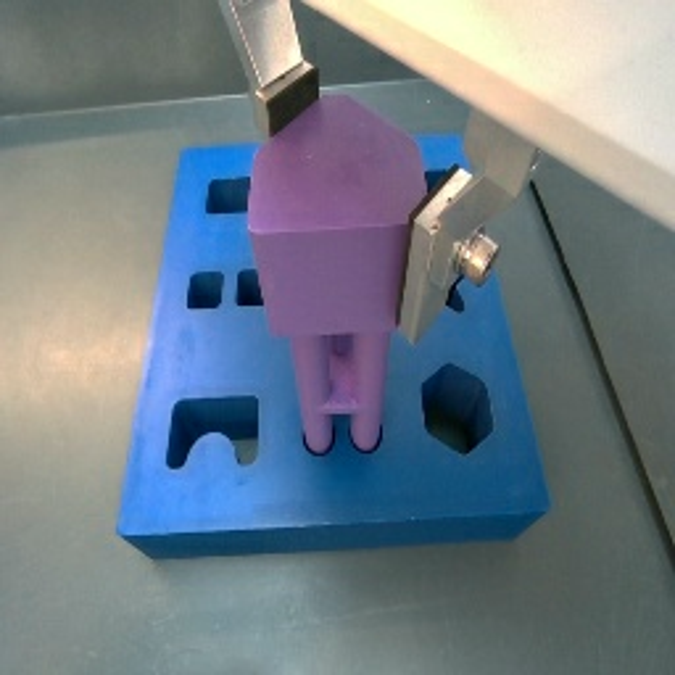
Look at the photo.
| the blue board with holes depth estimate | 221 mm. |
